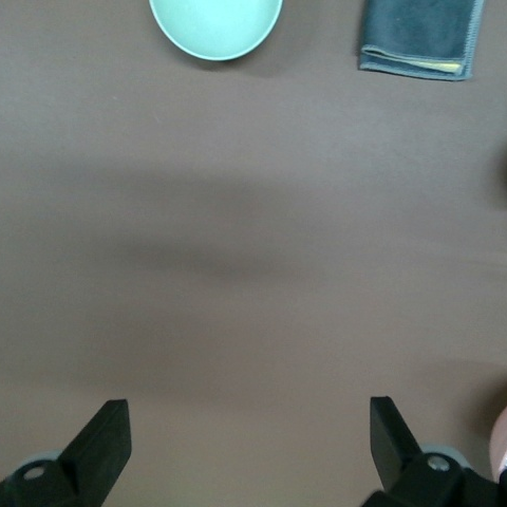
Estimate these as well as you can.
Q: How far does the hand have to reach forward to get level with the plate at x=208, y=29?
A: 0.321 meters
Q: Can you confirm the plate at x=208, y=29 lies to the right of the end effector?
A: no
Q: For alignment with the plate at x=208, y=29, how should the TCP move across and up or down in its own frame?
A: 0.063 meters to the left, then 0.275 meters up
